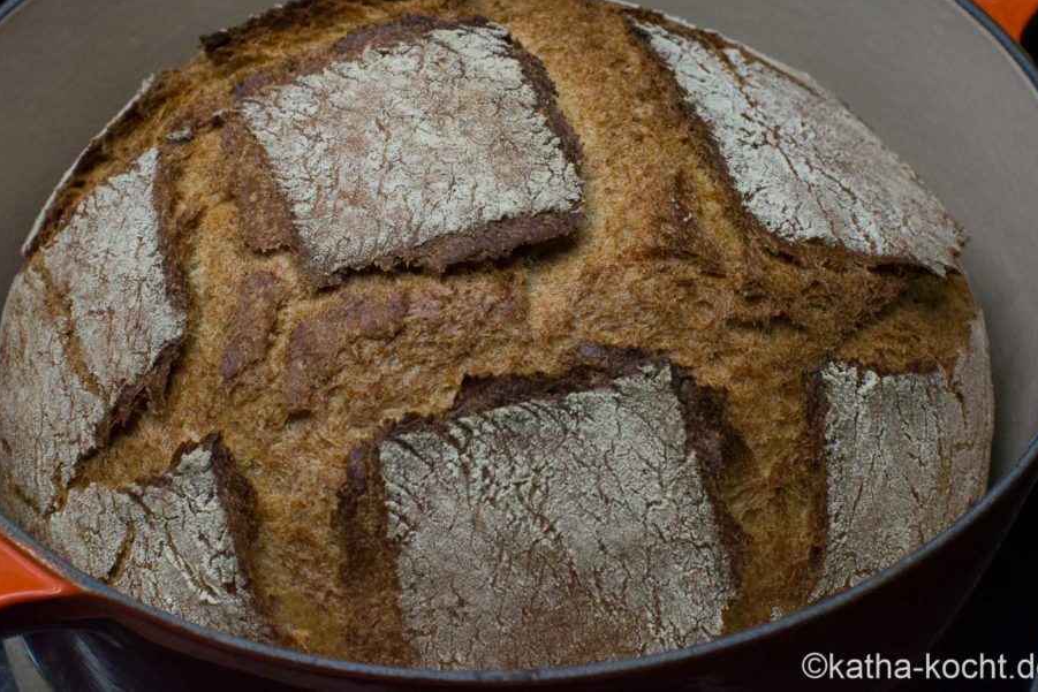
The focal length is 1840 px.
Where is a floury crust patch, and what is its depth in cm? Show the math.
Location: (416, 147)
Opposite edges: (258, 143), (576, 152)
Size in pixels = sqrt((576 - 258)^2 + (152 - 143)^2) = 318 px
Real size: about 7.2 cm
Depth = focal length * real size / size in pixels = 1840 * 7.2 / 318 = 41.7 cm
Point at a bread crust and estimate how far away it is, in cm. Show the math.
Location: (479, 328)
Opposite edges: (5, 335), (975, 313)
Size in pixels = sqrt((975 - 5)^2 + (335 - 313)^2) = 970 px
Real size: about 21.4 cm
Depth = focal length * real size / size in pixels = 1840 * 21.4 / 970 = 40.6 cm
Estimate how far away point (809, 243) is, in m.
0.412
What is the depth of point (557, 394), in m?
0.389
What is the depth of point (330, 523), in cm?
39.0
